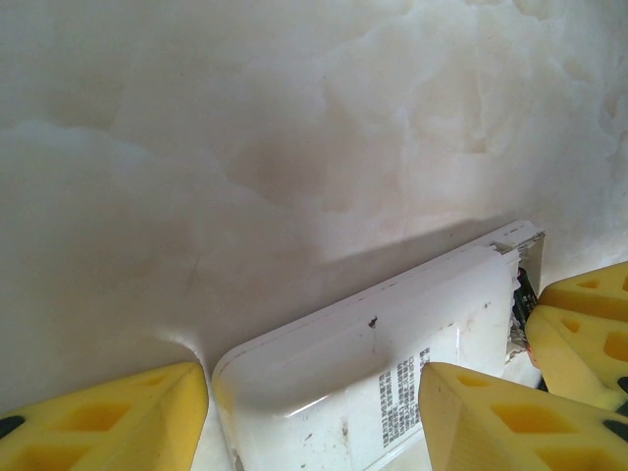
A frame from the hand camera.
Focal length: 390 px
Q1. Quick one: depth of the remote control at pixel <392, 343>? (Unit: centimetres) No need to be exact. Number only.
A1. 10

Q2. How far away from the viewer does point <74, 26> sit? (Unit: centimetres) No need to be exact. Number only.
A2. 6

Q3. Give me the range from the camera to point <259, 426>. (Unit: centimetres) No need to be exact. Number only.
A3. 8

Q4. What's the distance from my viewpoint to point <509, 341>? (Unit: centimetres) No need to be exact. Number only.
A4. 13

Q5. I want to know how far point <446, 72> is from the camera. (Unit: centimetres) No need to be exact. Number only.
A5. 11

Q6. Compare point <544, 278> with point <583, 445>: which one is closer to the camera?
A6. point <583, 445>

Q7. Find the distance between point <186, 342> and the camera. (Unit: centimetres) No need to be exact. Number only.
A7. 9

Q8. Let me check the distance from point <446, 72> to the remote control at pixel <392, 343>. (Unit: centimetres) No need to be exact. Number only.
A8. 8

